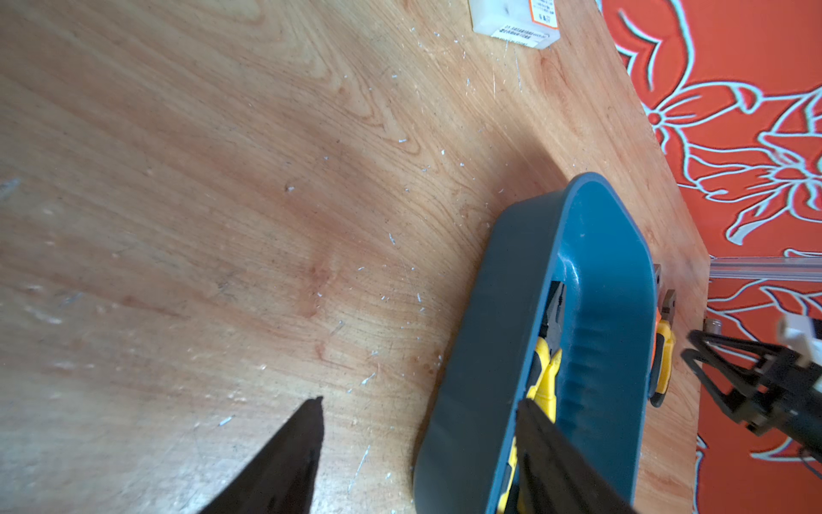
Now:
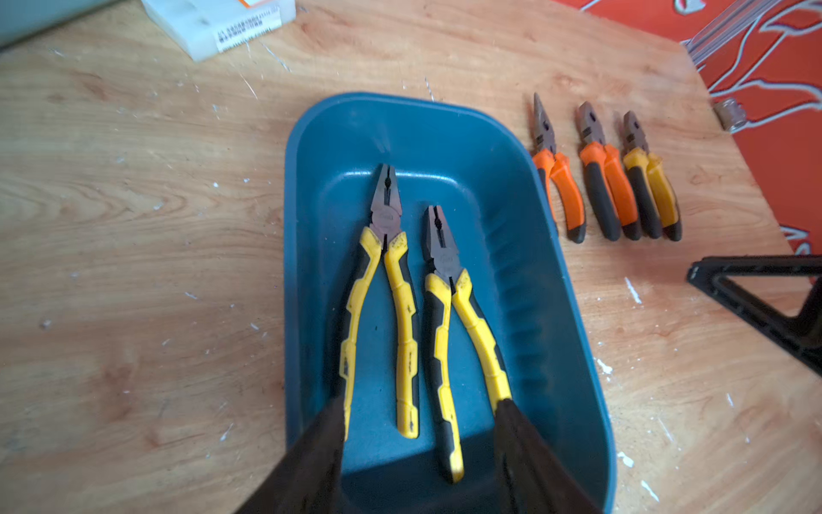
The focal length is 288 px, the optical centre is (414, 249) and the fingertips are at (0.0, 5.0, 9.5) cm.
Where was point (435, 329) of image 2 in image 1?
[530, 385]
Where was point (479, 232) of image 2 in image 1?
[572, 322]
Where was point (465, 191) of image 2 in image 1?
[578, 284]
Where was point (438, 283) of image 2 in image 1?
[544, 349]
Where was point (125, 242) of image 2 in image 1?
[369, 155]
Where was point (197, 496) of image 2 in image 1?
[329, 422]
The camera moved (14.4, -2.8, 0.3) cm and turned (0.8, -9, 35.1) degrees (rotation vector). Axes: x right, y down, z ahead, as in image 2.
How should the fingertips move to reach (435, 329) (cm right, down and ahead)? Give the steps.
Match in image 1: (530, 385)
Lens distortion: small
Without the rotation = (530, 385) rotated by (-0.8, 9, -35.1) degrees = (652, 288)
Parallax in x = 652 - 435 = 217 px
Pixels from centre = 652 - 414 = 238 px
Depth = (focal length · move right - pixels from centre · move ahead) / parallax = (288 · 14.4 - 238 · 0.3) / 217 = (4147.2 - 71.4) / 217 = 4075.8 / 217 = 18.8 cm
Right of the camera ≈ 1.3 cm
Down from the camera ≈ 4.9 cm
Offset = (right, down, depth) - fingertips = (1.3, 4.9, 18.8) - (0.0, 5.0, 9.5) = (1.3, -0.1, 9.3) cm
Between the fingers? no
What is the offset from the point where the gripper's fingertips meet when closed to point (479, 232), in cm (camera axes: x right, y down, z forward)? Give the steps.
Match in image 1: (572, 322)
Lens distortion: small
Without the rotation = (572, 322) rotated by (-0.8, 9, -35.1) degrees = (652, 204)
Parallax in x = 652 - 479 = 173 px
Pixels from centre = 652 - 414 = 238 px
Depth = (focal length · move right - pixels from centre · move ahead) / parallax = (288 · 14.4 - 238 · 0.3) / 173 = (4147.2 - 71.4) / 173 = 4075.8 / 173 = 23.6 cm
Right of the camera = (x - centre x) · depth / focal length = (479 - 414) · 23.6 / 288 = 5.3 cm
Down from the camera = (y - centre y) · depth / focal length = (232 - 249) · 23.6 / 288 = -1.4 cm
Offset = (right, down, depth) - fingertips = (5.3, -1.4, 23.6) - (0.0, 5.0, 9.5) = (5.3, -6.4, 14.1) cm
Between the fingers? no
